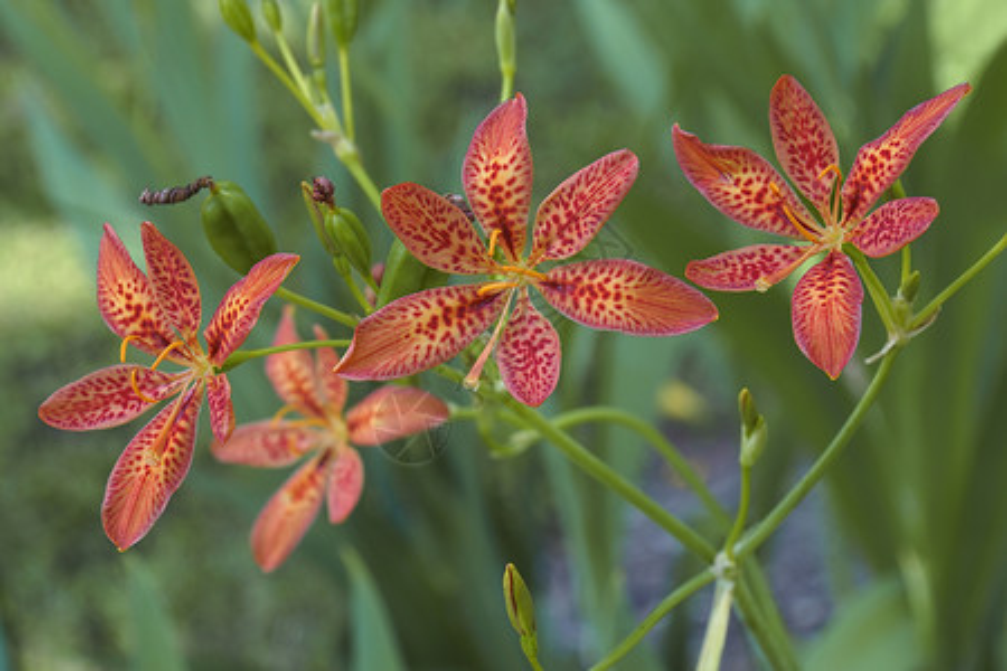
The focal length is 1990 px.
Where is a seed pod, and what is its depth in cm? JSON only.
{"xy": [236, 227], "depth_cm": 29.0}
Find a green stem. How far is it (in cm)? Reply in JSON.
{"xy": [612, 479], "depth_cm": 30.3}
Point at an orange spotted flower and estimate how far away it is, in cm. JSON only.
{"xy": [515, 269], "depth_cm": 29.1}
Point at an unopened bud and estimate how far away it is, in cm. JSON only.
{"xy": [750, 430], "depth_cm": 30.8}
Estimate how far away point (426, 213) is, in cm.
28.3
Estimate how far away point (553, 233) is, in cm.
29.2
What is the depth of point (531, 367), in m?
0.281
